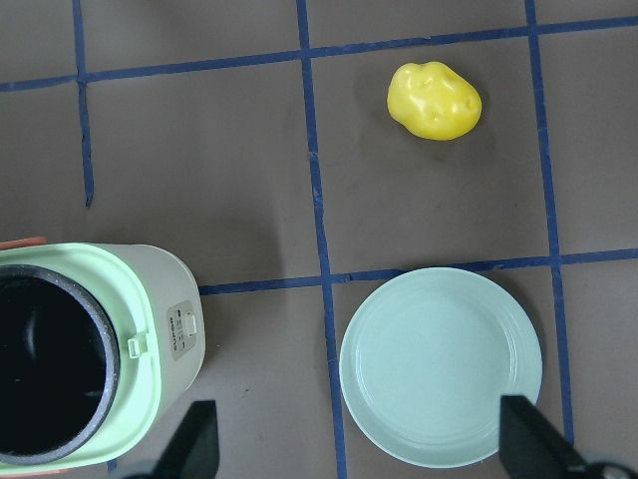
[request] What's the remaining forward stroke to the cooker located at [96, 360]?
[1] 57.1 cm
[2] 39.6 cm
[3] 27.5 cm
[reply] 3
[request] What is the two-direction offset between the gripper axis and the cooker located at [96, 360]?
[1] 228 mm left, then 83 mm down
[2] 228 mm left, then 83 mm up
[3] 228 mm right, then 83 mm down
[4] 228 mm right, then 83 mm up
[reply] 1
